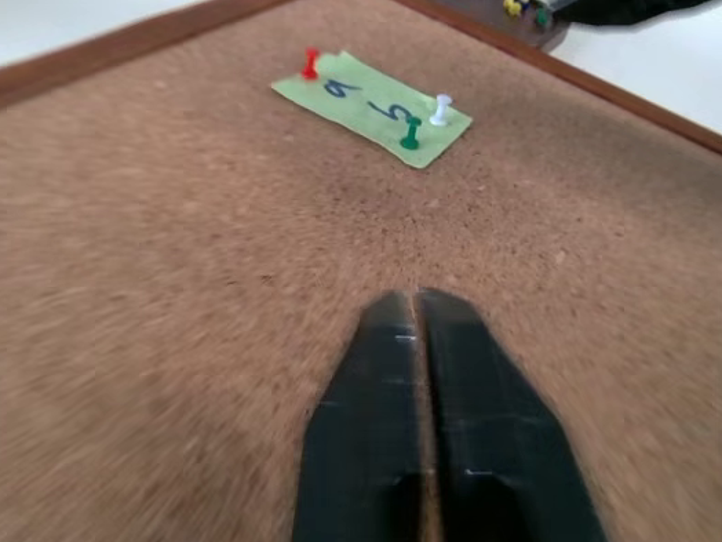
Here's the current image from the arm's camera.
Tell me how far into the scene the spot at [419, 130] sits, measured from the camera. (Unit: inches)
About 9 inches from the camera.

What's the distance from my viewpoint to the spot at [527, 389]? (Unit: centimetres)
Its depth is about 7 centimetres.

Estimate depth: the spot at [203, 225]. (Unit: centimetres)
About 17 centimetres from the camera.

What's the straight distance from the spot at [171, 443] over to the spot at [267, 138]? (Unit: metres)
Approximately 0.12 metres.

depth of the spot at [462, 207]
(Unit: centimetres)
Estimated at 21 centimetres.

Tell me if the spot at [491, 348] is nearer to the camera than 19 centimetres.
yep

